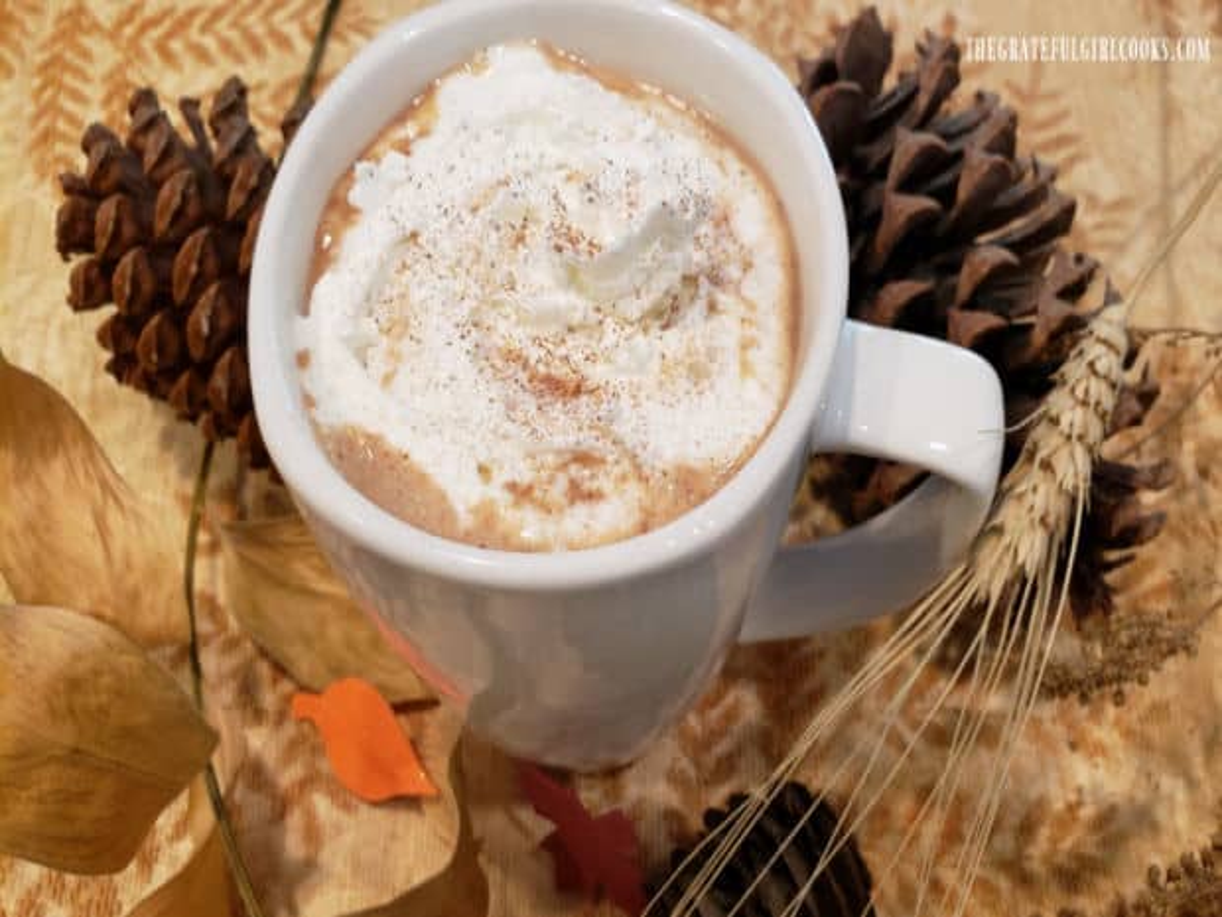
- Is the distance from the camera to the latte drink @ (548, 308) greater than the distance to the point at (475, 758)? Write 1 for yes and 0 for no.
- 0
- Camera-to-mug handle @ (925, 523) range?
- I'd estimate 35.8 centimetres.
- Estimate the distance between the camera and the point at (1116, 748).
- I'd say 40.2 centimetres.
